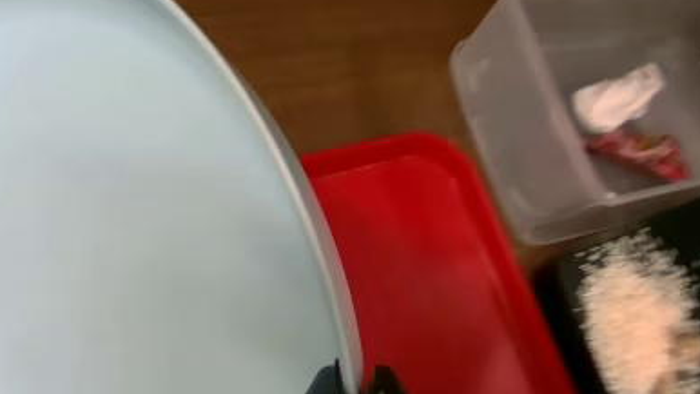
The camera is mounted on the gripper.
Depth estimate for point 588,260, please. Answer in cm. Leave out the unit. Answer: 47.6
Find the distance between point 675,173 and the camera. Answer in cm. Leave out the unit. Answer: 52.6
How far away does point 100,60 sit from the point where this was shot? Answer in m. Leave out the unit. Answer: 0.147
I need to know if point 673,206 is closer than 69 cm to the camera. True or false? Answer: true
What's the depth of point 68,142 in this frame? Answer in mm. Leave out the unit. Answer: 160
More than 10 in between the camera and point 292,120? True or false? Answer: true
